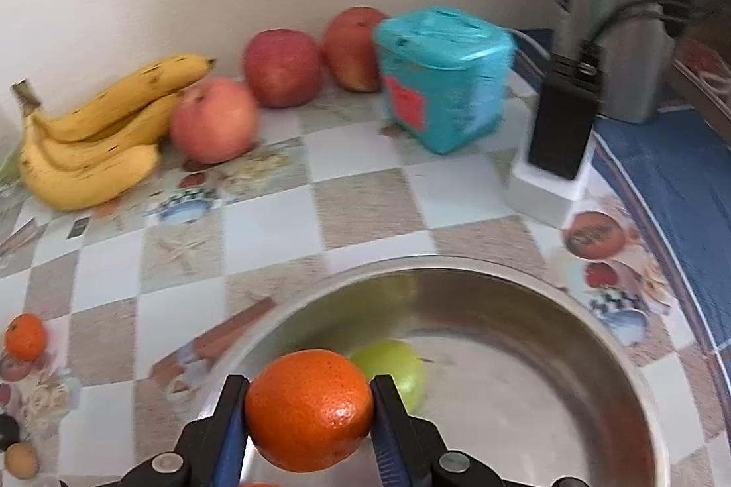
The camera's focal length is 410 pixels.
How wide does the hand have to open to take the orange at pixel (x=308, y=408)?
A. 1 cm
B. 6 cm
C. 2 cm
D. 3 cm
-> D
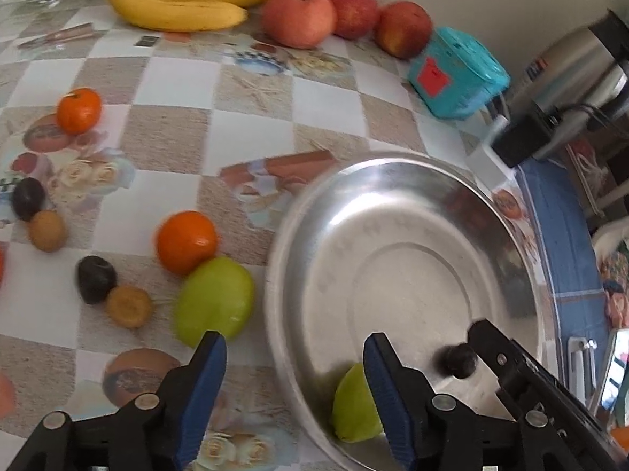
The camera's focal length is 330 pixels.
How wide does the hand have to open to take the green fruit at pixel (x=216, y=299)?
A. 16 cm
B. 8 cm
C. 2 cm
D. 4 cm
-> D
